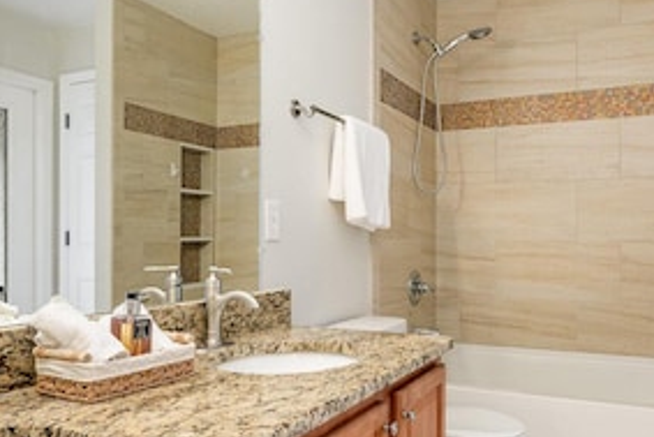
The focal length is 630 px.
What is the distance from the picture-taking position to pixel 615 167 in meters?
3.04

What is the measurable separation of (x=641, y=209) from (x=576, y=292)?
1.66 feet

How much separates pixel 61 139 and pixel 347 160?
112 centimetres

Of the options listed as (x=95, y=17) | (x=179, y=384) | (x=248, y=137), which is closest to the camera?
(x=179, y=384)

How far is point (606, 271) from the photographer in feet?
9.98

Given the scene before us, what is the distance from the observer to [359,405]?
1225 millimetres

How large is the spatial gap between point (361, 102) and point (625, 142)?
4.53 ft

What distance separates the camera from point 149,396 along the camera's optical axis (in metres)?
1.10

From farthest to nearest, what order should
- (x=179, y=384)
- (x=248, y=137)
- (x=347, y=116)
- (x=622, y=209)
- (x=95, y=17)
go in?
(x=622, y=209)
(x=347, y=116)
(x=248, y=137)
(x=95, y=17)
(x=179, y=384)

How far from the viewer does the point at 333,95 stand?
236 centimetres

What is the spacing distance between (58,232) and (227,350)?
479 millimetres

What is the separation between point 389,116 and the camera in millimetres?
2867

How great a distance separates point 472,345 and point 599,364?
627 millimetres

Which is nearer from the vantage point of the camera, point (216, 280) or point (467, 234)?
point (216, 280)

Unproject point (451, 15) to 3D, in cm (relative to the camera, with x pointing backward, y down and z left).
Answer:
(-346, -111, -69)

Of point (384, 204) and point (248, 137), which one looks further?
point (384, 204)

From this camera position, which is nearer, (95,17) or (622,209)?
(95,17)

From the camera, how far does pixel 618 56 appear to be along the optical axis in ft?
10.0

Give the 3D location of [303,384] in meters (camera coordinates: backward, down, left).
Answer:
(-1.18, 0.32, 0.04)

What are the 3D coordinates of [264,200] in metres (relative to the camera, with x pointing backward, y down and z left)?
(-1.92, -0.05, 0.19)

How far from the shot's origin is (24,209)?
1.30 m

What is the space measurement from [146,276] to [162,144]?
340 millimetres

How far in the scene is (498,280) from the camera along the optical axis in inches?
130
